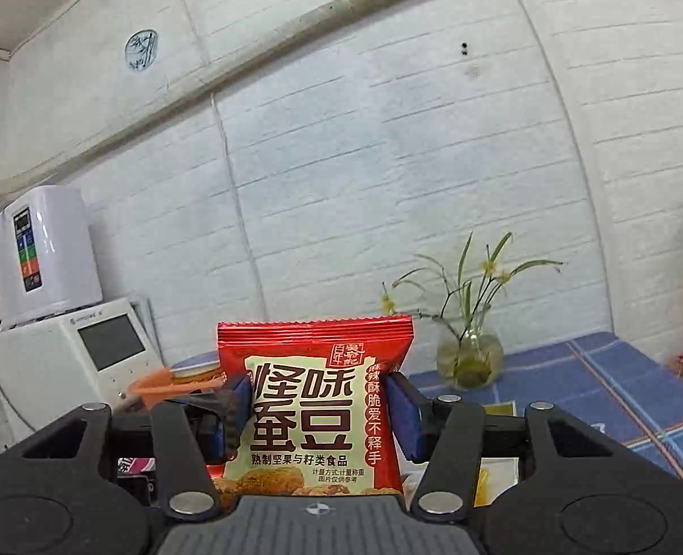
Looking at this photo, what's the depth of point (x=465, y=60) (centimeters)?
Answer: 70.0 cm
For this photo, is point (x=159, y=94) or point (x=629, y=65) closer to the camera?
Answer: Point (x=629, y=65)
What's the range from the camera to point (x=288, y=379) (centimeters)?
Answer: 13.8 cm
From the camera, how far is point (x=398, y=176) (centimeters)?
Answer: 75.8 cm
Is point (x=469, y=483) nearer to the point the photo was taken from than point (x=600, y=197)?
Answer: Yes
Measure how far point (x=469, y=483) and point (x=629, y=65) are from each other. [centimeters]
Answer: 89.3 cm
